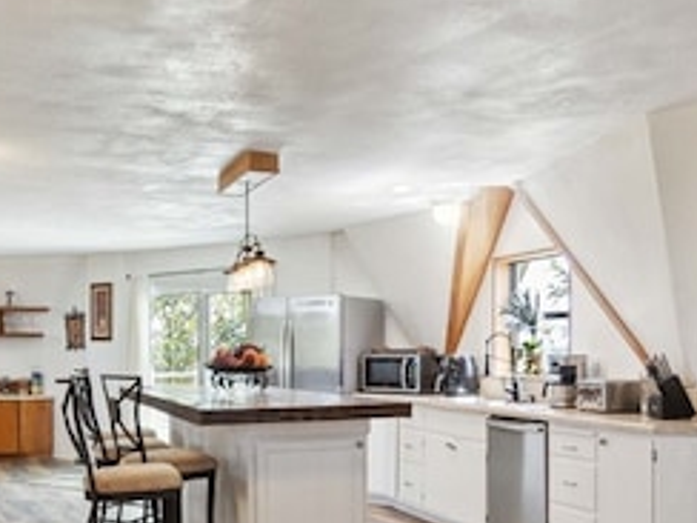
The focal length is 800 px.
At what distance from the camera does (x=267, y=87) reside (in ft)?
11.7

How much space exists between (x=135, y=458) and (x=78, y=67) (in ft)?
6.13

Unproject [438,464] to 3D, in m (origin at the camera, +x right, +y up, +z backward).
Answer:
(0.62, -1.44, -5.59)

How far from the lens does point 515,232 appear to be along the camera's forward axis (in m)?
6.07

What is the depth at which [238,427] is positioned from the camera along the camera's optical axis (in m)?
3.76

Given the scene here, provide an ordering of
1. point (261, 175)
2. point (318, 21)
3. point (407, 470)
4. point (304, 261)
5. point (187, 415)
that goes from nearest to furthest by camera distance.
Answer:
point (318, 21)
point (187, 415)
point (261, 175)
point (407, 470)
point (304, 261)

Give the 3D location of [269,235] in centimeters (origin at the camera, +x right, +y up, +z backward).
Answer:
(-79, 22, -791)

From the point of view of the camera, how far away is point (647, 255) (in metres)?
4.46

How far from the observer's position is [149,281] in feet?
29.4

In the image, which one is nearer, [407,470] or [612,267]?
[612,267]

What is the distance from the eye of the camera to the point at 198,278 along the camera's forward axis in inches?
339

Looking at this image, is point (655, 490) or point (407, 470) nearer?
point (655, 490)

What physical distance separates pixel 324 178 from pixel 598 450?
2.36 metres

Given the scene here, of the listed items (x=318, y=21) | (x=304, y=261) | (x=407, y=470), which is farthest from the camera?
(x=304, y=261)

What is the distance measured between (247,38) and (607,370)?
3257 mm

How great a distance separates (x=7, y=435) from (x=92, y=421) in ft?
21.0

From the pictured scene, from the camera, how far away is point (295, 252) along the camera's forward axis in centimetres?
794

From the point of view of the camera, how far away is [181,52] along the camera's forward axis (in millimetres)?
3164

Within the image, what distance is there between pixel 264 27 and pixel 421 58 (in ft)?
2.23

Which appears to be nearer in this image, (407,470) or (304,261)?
(407,470)

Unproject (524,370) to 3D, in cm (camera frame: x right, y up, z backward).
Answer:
(123, -80, -580)

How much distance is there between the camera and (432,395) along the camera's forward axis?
6147 millimetres

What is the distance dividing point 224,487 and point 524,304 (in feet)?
9.51
